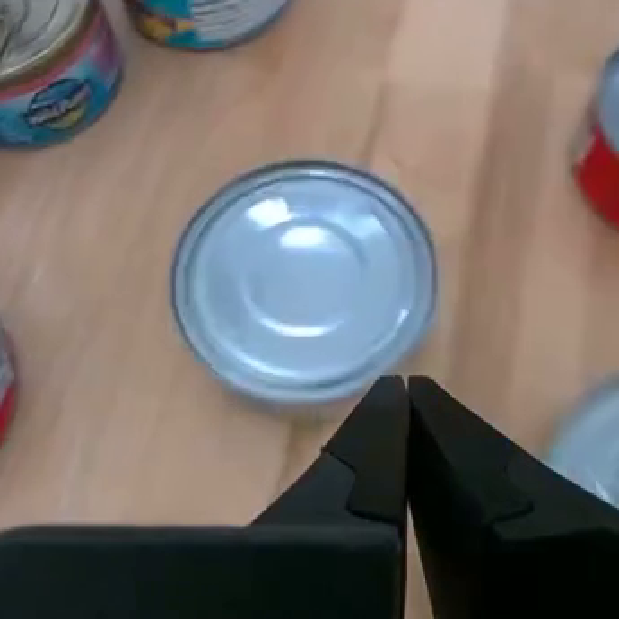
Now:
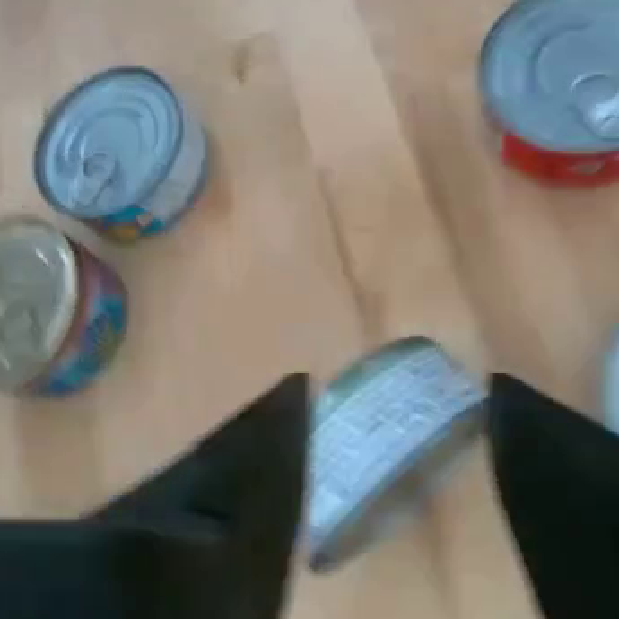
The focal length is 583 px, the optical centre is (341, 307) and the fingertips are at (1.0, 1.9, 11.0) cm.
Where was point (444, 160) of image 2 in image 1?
[514, 142]
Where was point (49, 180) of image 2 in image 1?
out of view
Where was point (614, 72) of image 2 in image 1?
out of view
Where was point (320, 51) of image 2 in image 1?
out of view
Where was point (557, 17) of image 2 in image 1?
out of view
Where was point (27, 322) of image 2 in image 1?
out of view
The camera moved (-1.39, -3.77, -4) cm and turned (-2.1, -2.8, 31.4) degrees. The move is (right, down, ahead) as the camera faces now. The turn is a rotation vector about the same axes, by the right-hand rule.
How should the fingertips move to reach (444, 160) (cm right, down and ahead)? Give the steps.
In image 1: (514, 142)
Lens distortion: small
Corrected for the turn = (514, 142) rotated by (2.1, 2.8, -31.4) degrees = (426, 42)
Shift in y = 42 - 160 = -118 px
Pixels from centre = 42 - 307 = -265 px
Depth = (focal length × move down - pixels from centre × move ahead) / shift = (583 × (-3.77) - (-265) × (-4)) / (-118) = (-2197.91 - 1060) / (-118) = -3257.91 / (-118) = 27.6 cm
Right of the camera = (x - centre x) × depth / focal length = (444 - 341) × 27.6 / 583 = 4.9 cm
Down from the camera = (y - centre y) × depth / focal length = (160 - 307) × 27.6 / 583 = -7.0 cm
Offset = (right, down, depth) - fingertips = (4.9, -7.0, 27.6) - (1.0, 1.9, 11.0) = (3.9, -8.9, 16.6) cm
Between the fingers? no
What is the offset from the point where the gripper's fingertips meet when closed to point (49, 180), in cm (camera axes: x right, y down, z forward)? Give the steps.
In image 1: out of view, so can't triangulate
Depth ≈ 29.7 cm
Right of the camera = (x - centre x) × depth / focal length = (49 - 341) × 29.7 / 583 = -14.9 cm
Down from the camera = (y - centre y) × depth / focal length = (180 - 307) × 29.7 / 583 = -6.5 cm
Offset = (right, down, depth) - fingertips = (-14.9, -6.5, 29.7) - (1.0, 1.9, 11.0) = (-15.9, -8.4, 18.7) cm
Between the fingers? no
